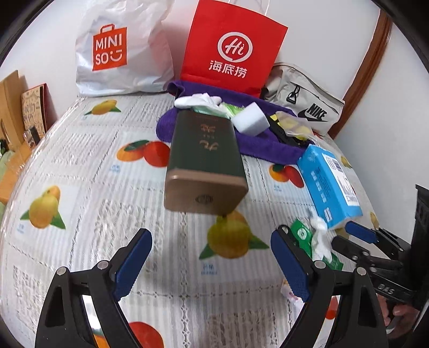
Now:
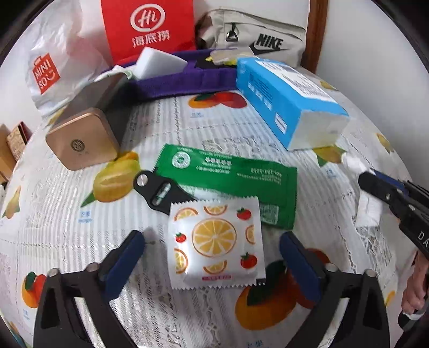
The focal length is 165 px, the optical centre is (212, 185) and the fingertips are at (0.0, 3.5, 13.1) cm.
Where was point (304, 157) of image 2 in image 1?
[330, 234]
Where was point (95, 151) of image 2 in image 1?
[214, 207]
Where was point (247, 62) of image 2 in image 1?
[317, 154]
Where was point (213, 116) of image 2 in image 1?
[287, 192]
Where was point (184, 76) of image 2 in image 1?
[272, 145]
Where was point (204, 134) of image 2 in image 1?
[285, 210]
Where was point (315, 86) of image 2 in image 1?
[350, 186]
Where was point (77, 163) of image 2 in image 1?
[183, 208]
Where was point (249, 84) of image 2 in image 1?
[313, 172]
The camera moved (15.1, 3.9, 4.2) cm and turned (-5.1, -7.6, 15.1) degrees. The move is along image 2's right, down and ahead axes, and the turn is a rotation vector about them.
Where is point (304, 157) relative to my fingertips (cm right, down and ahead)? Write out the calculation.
In image 1: (330, 234)
Lens distortion: too large to triangulate
Depth by eye ≈ 15.5 cm
Right of the camera ≈ 9.9 cm
Down from the camera ≈ -3.1 cm
Offset = (right, down, depth) - fingertips = (9.9, -3.1, 15.5) - (0.0, 3.5, 13.1) = (9.9, -6.6, 2.4) cm
Between the fingers? no
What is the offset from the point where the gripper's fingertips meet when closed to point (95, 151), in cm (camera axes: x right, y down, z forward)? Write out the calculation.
In image 1: (214, 207)
Lens distortion: too large to triangulate
Depth by eye ≈ 13.6 cm
Right of the camera ≈ -12.0 cm
Down from the camera ≈ -3.5 cm
Offset = (right, down, depth) - fingertips = (-12.0, -3.5, 13.6) - (0.0, 3.5, 13.1) = (-12.0, -7.0, 0.5) cm
Between the fingers? no
